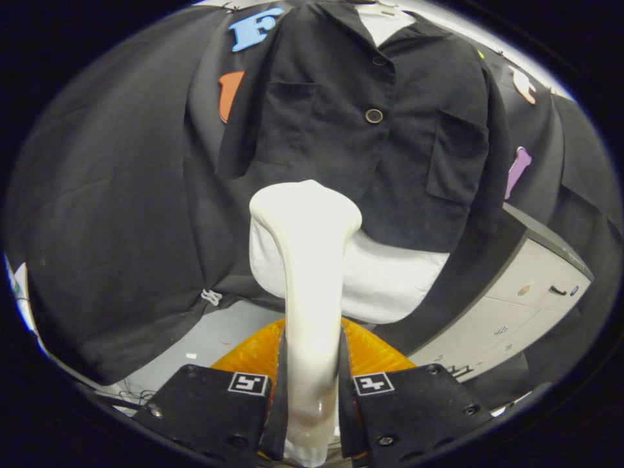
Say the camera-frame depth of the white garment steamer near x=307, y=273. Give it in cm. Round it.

13cm

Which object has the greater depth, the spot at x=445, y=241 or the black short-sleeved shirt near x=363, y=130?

The spot at x=445, y=241

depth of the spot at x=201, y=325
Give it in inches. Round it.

42in

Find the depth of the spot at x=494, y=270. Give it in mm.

261mm

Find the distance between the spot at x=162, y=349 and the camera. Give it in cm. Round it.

77cm

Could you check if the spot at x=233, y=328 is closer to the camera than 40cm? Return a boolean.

False

